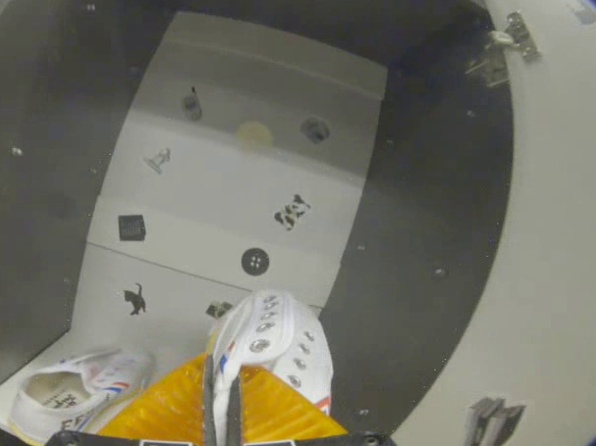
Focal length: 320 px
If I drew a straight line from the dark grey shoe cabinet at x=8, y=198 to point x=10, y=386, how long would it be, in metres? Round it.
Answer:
0.23
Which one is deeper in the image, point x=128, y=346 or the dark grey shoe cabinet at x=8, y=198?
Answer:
point x=128, y=346
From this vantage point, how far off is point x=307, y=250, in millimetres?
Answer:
434
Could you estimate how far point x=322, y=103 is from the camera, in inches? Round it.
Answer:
17
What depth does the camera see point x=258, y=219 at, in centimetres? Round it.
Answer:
42
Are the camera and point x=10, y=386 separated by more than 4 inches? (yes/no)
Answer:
yes
